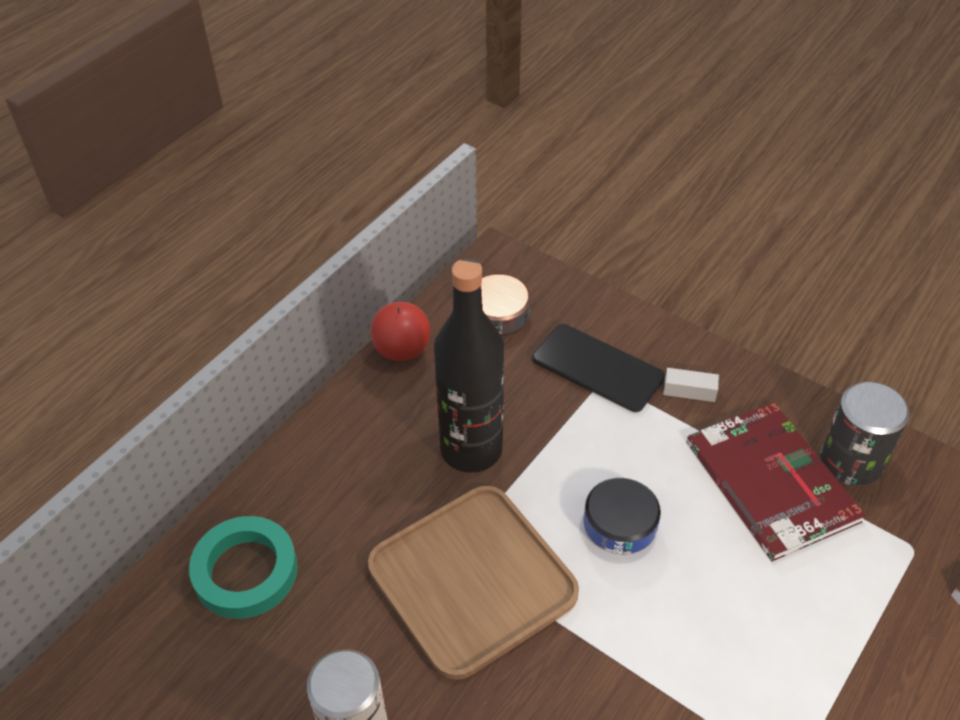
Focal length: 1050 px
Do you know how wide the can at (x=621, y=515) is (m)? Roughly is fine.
About 0.08 m, judging by the image.
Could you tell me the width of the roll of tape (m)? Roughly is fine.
About 0.11 m, judging by the image.
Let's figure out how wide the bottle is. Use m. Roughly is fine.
0.07 m wide.
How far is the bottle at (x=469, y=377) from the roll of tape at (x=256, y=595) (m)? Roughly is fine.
About 0.33 m, straight-line.
